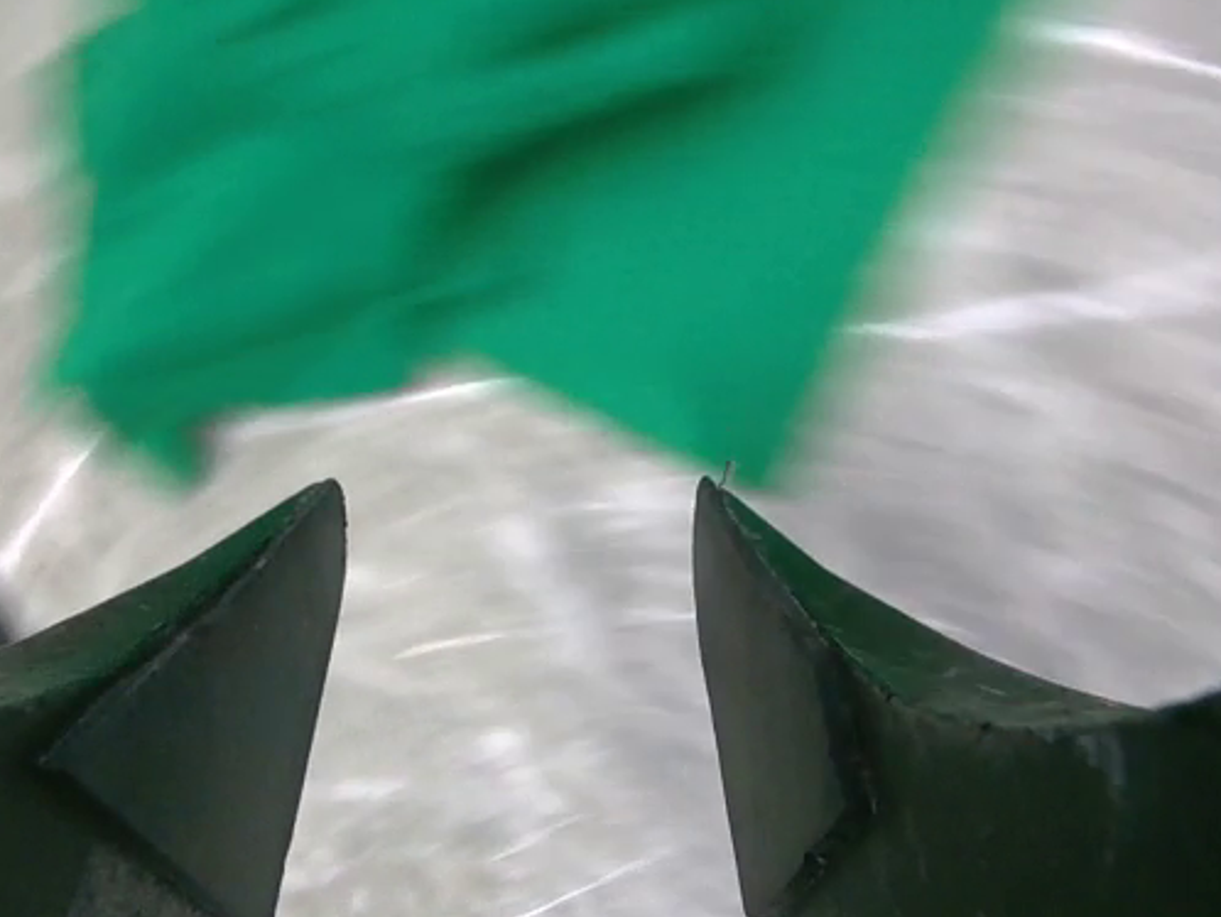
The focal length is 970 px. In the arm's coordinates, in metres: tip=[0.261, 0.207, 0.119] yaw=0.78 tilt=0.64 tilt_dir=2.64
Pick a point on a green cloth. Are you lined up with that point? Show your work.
Green cloth: pixel (565, 96)
Spot straight below the gripper: (618, 351)
Error right in the image ≈ -0.014 m
Error up in the image ≈ 0.064 m
Image right, in the arm's axes = (cos(yaw), sin(yaw)) = (cos(0.78), sin(0.78)) = (0.711, 0.703)
Image up, in the arm's axes = (-sin(yaw), cos(yaw)) = (-0.703, 0.711)
Move = error right × image right + error up × image up = -0.014 × (0.711, 0.703) + 0.064 × (-0.703, 0.711) = (-0.055, 0.036) m
Target = tip + move = (0.261, 0.207) + (-0.055, 0.036) = (0.206, 0.243) m
Length of the move = √((-0.055)² + 0.036²) = 0.066 m
Lined up (within 0.02 m)? 0.066 ≥ 0.02, so no
